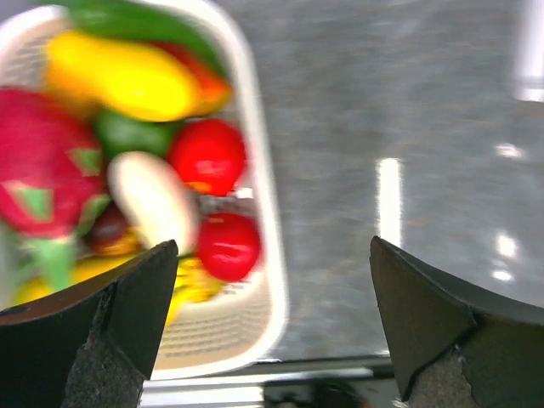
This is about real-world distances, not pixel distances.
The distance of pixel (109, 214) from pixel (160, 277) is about 232 mm.
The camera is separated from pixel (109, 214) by 324 mm.
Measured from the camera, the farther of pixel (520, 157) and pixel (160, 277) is pixel (520, 157).
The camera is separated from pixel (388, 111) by 374 mm.
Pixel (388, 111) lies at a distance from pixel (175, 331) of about 351 mm.
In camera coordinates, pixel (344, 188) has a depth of 392 mm.
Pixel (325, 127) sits 377 mm from the camera.
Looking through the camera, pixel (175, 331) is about 386 mm away.
